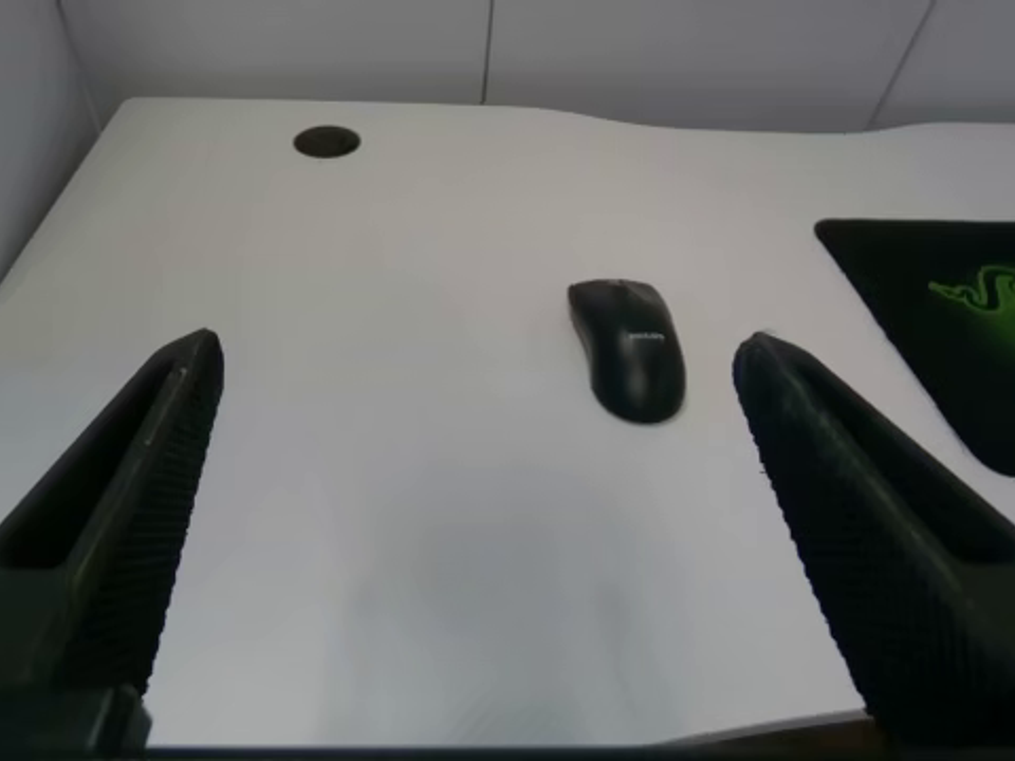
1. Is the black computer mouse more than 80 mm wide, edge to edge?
no
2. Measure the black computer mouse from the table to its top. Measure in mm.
34 mm
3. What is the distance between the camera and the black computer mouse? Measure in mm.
398 mm
